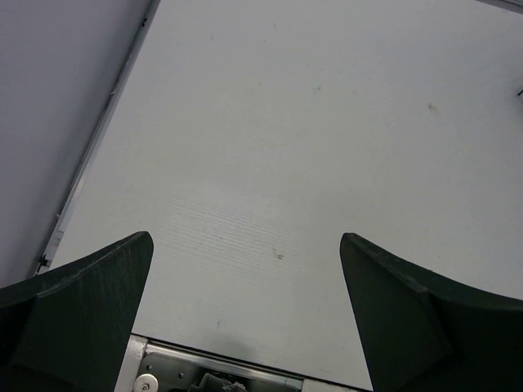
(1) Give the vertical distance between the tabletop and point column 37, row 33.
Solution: 12.4 centimetres
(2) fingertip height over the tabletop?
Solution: 28.4 centimetres
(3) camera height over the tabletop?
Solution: 43.3 centimetres
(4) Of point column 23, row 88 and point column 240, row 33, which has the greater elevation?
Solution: point column 23, row 88
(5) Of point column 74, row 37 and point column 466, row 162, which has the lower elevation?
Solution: point column 466, row 162
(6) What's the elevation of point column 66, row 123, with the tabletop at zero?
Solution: 2.2 centimetres
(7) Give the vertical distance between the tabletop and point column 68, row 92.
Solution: 4.2 centimetres
